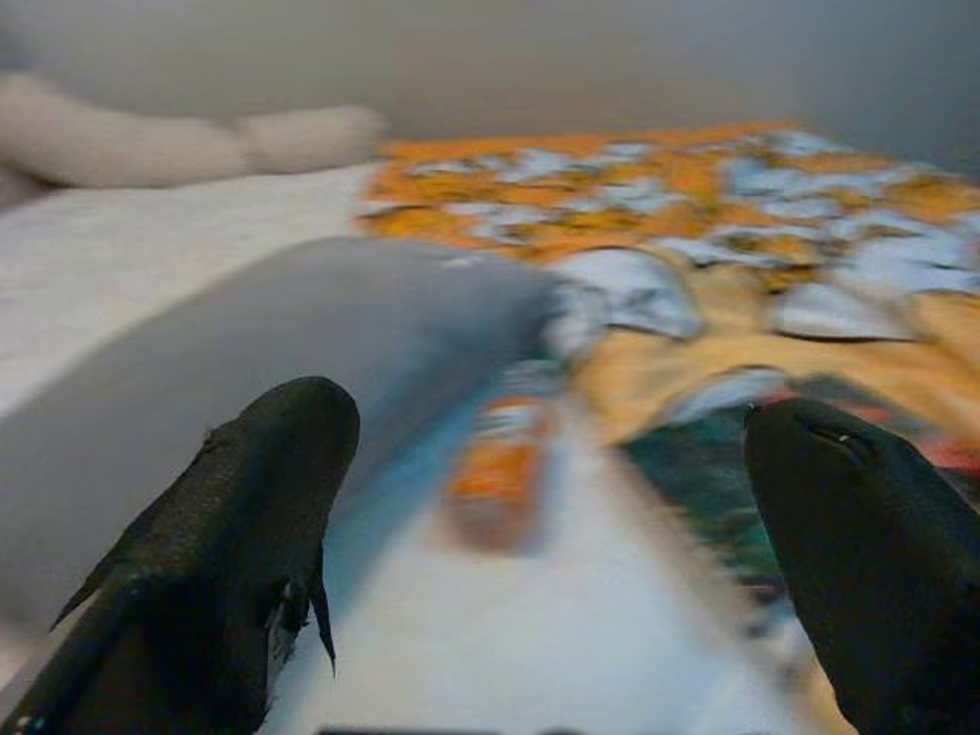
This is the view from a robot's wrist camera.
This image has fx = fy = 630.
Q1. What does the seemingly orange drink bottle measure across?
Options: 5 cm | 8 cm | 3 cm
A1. 5 cm

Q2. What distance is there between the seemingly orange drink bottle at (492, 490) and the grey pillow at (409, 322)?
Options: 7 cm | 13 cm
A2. 13 cm

